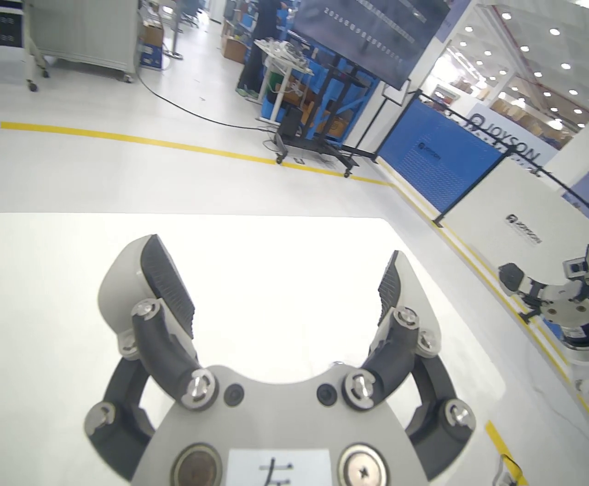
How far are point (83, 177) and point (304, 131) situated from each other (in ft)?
7.391

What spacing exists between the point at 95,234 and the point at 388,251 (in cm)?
70.0

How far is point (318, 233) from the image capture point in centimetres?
58.9

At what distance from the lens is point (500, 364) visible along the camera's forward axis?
160.2cm

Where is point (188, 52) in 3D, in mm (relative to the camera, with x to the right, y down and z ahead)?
(-1789, -3480, 3783)

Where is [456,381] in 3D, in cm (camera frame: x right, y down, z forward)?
(37.8, 30.7, 46.0)

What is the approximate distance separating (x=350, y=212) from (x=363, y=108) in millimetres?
1686

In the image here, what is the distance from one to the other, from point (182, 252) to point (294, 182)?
190.8 cm

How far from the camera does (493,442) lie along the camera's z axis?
1.137 metres

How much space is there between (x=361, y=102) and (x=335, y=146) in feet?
2.053

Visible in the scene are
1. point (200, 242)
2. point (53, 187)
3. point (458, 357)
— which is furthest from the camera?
point (53, 187)

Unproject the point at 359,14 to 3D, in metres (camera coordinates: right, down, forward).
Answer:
(0.587, -1.840, 1.635)

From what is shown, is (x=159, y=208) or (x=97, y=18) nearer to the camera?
(x=159, y=208)

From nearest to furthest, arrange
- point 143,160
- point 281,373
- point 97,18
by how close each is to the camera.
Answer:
point 281,373 → point 143,160 → point 97,18

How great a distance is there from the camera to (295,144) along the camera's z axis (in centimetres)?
252.9

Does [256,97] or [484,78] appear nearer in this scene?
[256,97]

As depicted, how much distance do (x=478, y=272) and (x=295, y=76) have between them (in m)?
3.444

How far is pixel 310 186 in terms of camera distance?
2.252m

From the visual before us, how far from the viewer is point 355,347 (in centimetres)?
41.0

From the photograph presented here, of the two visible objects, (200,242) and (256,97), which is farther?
(256,97)

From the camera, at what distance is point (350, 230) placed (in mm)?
659

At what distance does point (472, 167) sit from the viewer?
2453mm

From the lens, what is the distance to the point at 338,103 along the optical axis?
243.8cm
